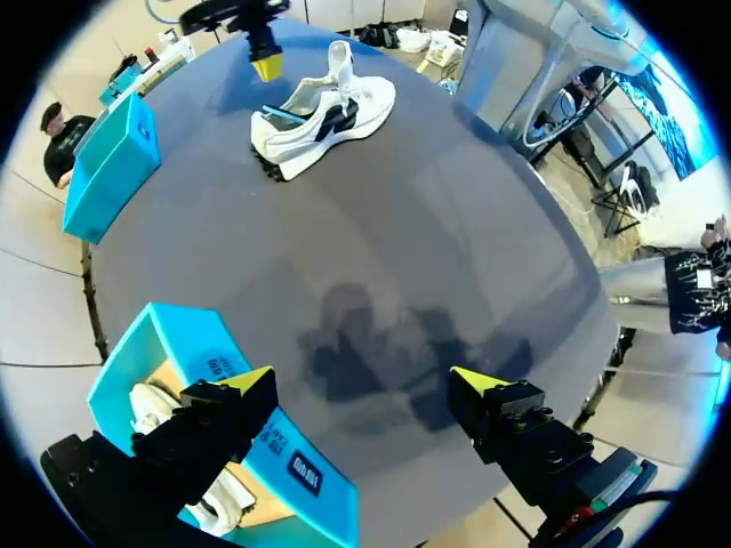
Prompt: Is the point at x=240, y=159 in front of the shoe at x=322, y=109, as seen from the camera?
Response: No

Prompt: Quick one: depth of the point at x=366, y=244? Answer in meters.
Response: ~0.345 meters

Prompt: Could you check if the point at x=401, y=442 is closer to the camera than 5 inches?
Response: No

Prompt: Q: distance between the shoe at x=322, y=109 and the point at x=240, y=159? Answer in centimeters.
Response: ~19.4 centimeters

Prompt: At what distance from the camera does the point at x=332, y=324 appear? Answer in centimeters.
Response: ~32.5 centimeters

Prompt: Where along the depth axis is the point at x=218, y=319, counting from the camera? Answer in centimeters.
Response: ~31.5 centimeters

